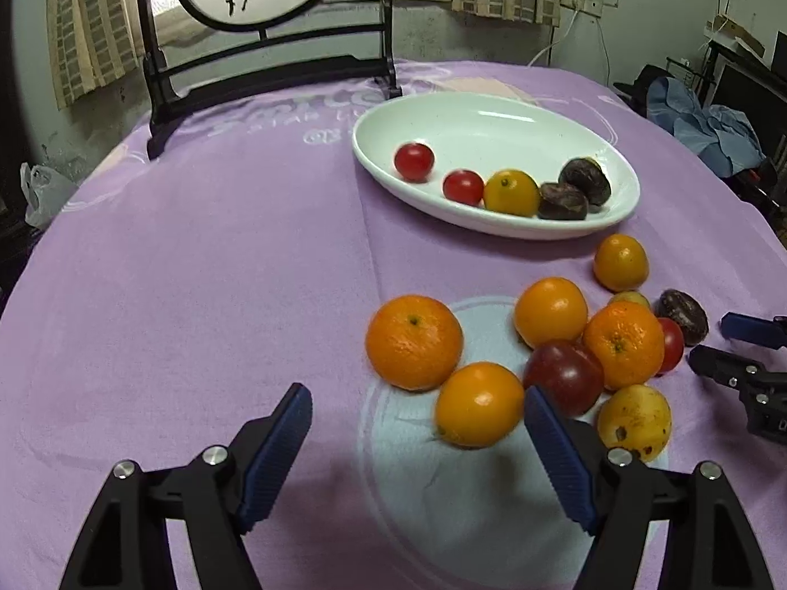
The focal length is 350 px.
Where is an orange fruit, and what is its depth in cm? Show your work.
Pixel: (414, 338)
Edge pixels: (368, 327), (460, 357)
Size in the image = √((460 − 368)² + (357 − 327)²) = 97 px
Physical size ≈ 4.3 cm
Distance = focal length × physical size ÷ size in the image = 350 × 4.3 ÷ 97 = 15.5 cm
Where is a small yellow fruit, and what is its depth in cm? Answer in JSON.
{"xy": [635, 419], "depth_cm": 11.9}
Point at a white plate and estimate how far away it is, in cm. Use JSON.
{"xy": [483, 133], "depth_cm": 33.4}
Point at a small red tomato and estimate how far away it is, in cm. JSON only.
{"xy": [414, 158], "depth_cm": 24.4}
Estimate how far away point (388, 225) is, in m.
0.232
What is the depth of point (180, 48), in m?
0.662
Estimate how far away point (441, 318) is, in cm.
15.2
